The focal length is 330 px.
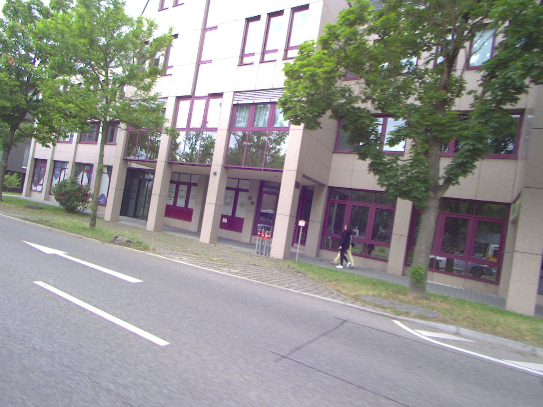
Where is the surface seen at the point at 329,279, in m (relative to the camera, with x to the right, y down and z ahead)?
(1.58, 2.00, 9.21)

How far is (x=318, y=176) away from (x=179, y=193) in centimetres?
1019

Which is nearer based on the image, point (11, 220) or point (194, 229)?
point (11, 220)

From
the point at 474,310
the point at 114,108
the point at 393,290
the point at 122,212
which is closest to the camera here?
the point at 474,310

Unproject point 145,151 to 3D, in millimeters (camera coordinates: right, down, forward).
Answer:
(-6865, -2717, 18000)

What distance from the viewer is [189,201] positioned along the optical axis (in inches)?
809

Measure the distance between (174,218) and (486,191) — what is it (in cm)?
1647

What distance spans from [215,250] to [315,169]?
5.35 m

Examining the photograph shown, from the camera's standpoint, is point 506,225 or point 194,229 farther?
point 194,229

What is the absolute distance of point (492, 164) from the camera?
12737 mm

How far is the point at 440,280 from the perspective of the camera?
13.3 m

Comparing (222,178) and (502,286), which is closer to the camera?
(502,286)

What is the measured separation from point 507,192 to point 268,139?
8.98 metres

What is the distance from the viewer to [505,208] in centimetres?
1278

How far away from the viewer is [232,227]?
18.7m

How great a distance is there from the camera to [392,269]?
13829mm

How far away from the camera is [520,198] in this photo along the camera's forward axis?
10.3 meters

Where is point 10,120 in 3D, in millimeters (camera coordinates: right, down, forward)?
(-15370, -4724, 19140)

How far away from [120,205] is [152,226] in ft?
12.1

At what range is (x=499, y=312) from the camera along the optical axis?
25.5 feet

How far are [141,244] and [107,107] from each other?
4882 mm

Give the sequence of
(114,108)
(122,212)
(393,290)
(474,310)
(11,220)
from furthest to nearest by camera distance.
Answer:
1. (122,212)
2. (11,220)
3. (114,108)
4. (393,290)
5. (474,310)

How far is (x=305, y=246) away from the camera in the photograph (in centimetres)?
1597
